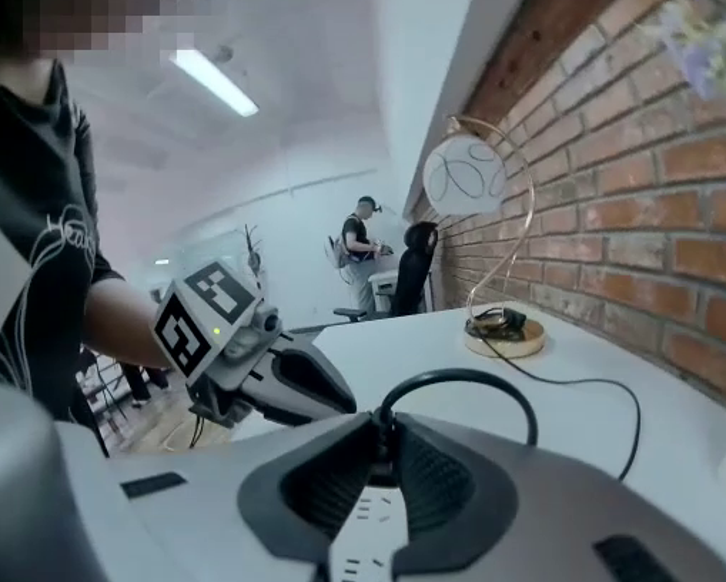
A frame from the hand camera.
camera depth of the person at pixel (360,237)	2.547 m
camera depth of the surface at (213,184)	2.997 m
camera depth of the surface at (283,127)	2.748 m
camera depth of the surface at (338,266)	2.779 m
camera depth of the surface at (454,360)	0.334 m
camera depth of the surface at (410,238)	1.214 m
